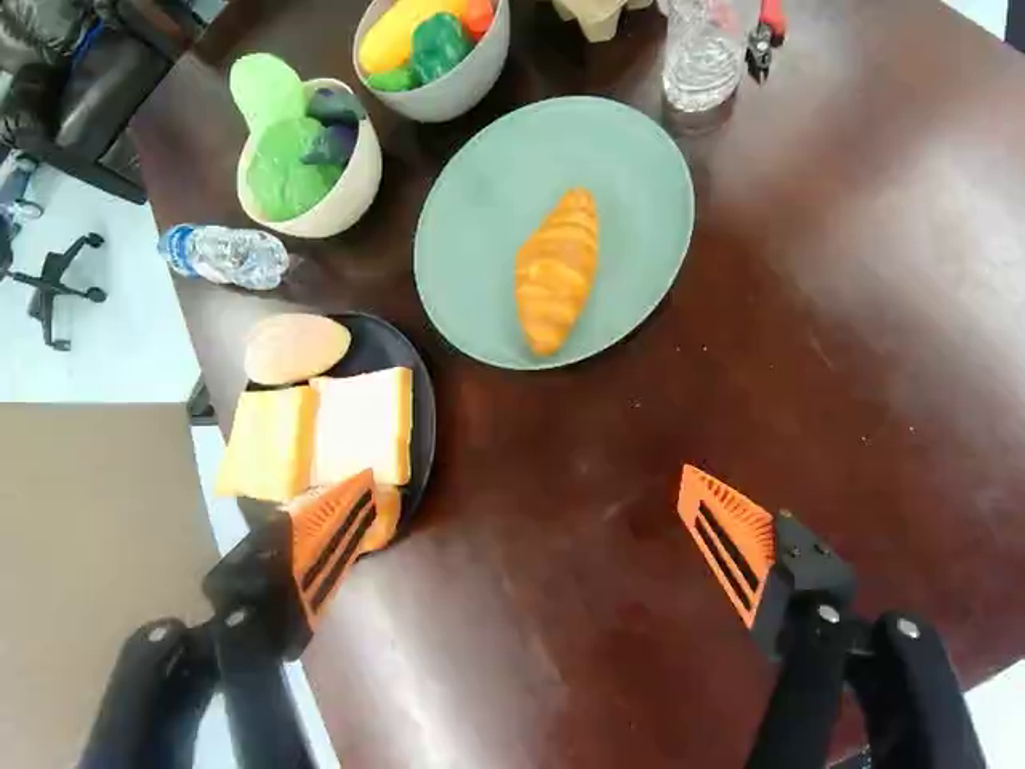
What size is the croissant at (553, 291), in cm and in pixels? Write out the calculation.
True span ≈ 13.1 cm
Opposite edges: (548, 354), (562, 197)
Span in pixels = √((562 - 548)² + (354 - 197)²) = 158 px
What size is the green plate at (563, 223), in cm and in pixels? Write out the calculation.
True span ≈ 25.5 cm
Opposite edges: (448, 339), (659, 127)
Span in pixels = √((659 - 448)² + (339 - 127)²) = 299 px
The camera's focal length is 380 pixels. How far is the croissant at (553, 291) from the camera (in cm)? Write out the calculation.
Depth = focal length × true span / span in pixels = 380 × 13.1 / 158 = 31.5 cm
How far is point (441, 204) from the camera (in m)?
0.38
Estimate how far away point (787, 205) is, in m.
0.29
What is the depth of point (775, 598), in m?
0.11
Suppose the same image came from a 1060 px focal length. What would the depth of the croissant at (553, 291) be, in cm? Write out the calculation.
Depth = focal length × true span / span in pixels = 1060 × 13.1 / 158 = 87.9 cm
